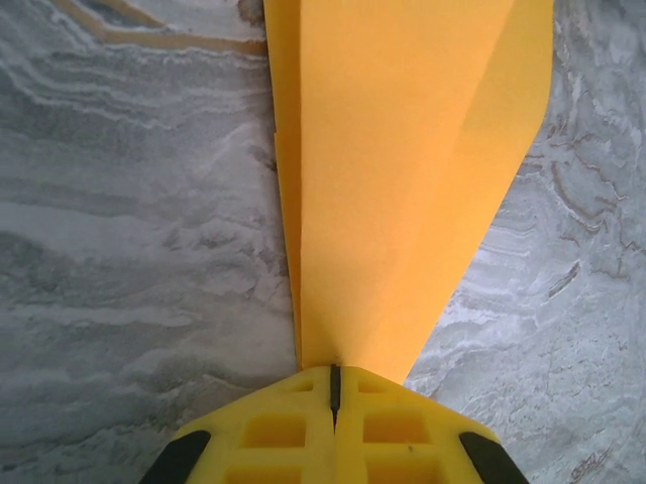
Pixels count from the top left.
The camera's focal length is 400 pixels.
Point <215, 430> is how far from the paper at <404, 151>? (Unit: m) Close to 0.069 m.
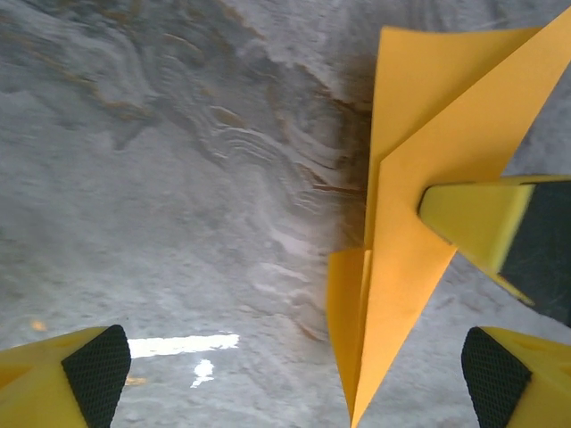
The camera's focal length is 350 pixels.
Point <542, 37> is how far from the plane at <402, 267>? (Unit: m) Close to 0.108 m.
